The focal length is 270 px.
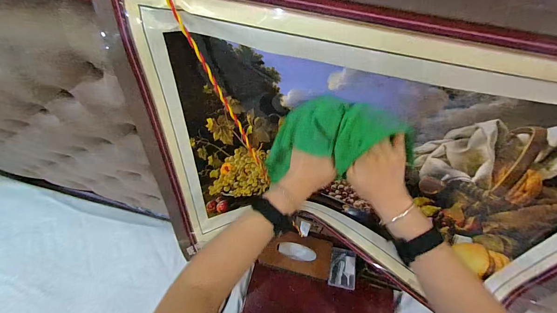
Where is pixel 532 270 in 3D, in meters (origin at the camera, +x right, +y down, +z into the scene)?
(0.443, 0.199, 0.469)

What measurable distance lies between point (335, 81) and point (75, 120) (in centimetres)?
54.9

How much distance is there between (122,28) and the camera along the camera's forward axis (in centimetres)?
34.8

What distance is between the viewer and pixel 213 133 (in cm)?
50.0

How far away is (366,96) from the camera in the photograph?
367 millimetres

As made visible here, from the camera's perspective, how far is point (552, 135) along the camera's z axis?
1.152 ft

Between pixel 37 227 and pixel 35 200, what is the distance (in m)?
0.132

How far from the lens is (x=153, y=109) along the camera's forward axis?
439 millimetres

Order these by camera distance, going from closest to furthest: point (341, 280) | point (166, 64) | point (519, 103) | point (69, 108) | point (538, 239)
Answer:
point (519, 103) < point (166, 64) < point (538, 239) < point (69, 108) < point (341, 280)

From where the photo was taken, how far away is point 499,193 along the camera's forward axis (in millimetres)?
437

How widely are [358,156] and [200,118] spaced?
0.275 m

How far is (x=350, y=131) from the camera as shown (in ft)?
1.301

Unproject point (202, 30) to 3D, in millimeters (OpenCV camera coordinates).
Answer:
(-99, -165, 349)

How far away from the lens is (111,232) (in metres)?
1.032

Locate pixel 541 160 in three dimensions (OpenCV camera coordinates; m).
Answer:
(0.372, 0.006, 0.379)

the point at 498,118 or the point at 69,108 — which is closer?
the point at 498,118

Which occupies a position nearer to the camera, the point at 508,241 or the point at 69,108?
the point at 508,241

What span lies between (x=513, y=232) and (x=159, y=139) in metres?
0.638

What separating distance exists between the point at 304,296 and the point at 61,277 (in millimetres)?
869

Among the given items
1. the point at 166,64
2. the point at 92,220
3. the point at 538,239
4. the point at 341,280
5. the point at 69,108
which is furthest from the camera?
the point at 92,220

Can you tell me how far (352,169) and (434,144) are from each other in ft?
0.434

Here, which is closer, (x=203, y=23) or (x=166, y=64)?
(x=203, y=23)

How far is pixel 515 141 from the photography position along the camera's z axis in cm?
37.4
